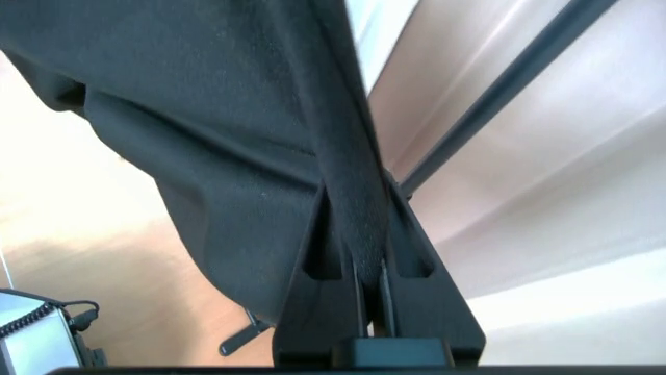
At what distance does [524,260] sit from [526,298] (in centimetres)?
6.9

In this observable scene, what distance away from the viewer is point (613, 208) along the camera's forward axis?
383mm

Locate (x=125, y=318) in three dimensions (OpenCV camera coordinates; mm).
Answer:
(-588, 377, 951)

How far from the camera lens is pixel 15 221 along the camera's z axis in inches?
38.72

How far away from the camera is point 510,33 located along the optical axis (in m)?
0.423

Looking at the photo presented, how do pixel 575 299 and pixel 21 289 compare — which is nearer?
pixel 575 299

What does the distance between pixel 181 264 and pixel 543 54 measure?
3.634ft

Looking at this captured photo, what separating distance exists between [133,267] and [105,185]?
311 millimetres

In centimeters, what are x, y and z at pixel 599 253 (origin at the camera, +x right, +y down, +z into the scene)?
(33.4, 8.3, 41.0)

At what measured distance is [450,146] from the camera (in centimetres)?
29.5

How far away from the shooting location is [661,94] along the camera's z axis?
32.5 centimetres

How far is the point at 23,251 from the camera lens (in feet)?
3.123

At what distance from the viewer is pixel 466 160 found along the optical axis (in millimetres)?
505

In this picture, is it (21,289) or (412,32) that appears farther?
(21,289)

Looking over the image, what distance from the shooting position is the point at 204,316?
1.013 meters

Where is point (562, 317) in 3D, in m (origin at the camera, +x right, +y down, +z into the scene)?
(0.342, 0.192, 0.488)

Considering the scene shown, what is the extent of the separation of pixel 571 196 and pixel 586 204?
0.063 feet

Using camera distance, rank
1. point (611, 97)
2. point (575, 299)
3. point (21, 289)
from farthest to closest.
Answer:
point (21, 289), point (575, 299), point (611, 97)

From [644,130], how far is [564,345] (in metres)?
0.333

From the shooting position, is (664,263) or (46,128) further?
(46,128)

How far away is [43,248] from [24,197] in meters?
0.188

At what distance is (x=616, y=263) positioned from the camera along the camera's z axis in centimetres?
39.8

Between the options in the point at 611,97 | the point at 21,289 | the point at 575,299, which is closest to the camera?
the point at 611,97
